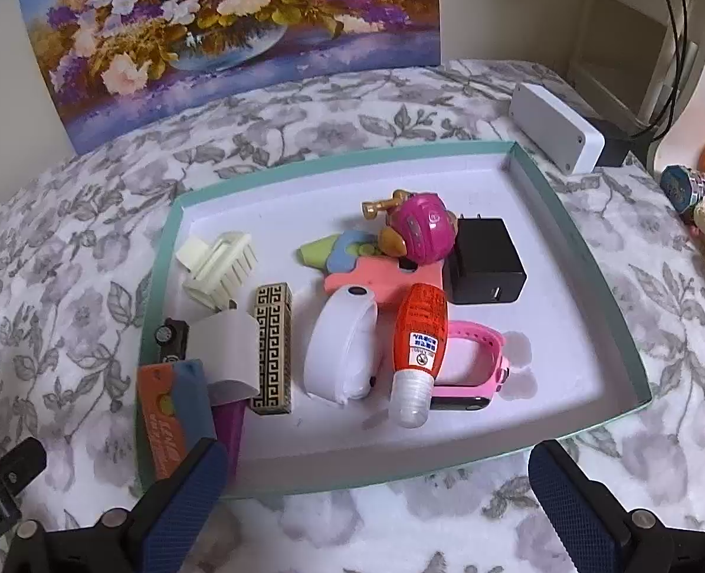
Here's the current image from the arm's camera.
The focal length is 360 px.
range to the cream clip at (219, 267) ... 220 mm
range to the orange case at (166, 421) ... 148 mm
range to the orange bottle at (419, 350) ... 165 mm
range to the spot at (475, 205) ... 269 mm
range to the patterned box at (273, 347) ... 202 mm
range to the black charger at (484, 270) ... 198 mm
